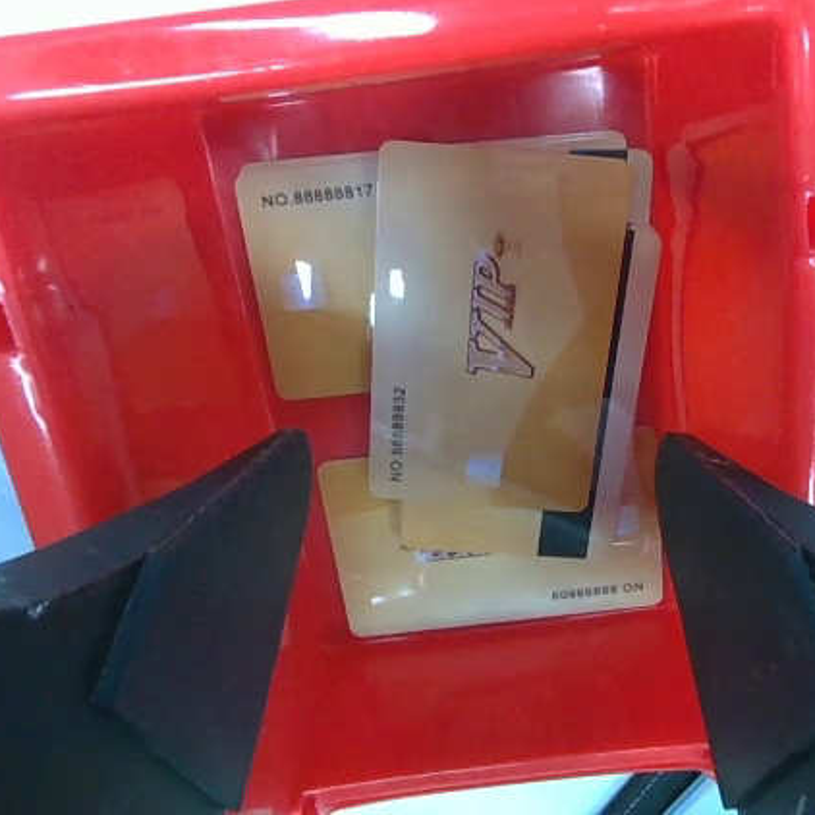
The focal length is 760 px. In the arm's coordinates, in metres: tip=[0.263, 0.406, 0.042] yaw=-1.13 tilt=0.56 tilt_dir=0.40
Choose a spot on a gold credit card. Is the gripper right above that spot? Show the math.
Gold credit card: at (497, 240)
Going straight down, the gripper lands at: (479, 379)
Offset right in the picture ≈ 0.004 m
Offset up in the picture ≈ 0.035 m
Picture right, in the arm's axes = (cos(yaw), sin(yaw)) = (cos(-1.13), sin(-1.13)) = (0.427, -0.904)
Picture up, in the arm's axes = (-sin(yaw), cos(yaw)) = (0.904, 0.427)
Move = offset right × picture right + offset up × picture up = 0.004 × (0.427, -0.904) + 0.035 × (0.904, 0.427) = (0.033, 0.011) m
New position = tip + move = (0.263, 0.406) + (0.033, 0.011) = (0.296, 0.417) m
Length of the move = √(0.033² + 0.011²) = 0.035 m
Lined up (within 0.02 m)? 0.035 ≥ 0.02, so no
